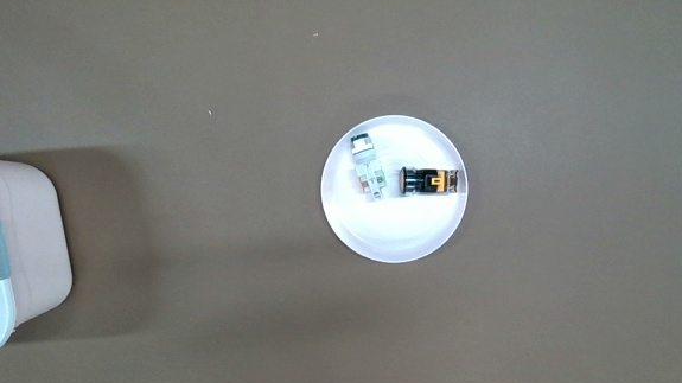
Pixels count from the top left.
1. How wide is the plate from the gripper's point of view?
0.184 m wide.
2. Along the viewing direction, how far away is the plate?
Maybe 0.599 m.
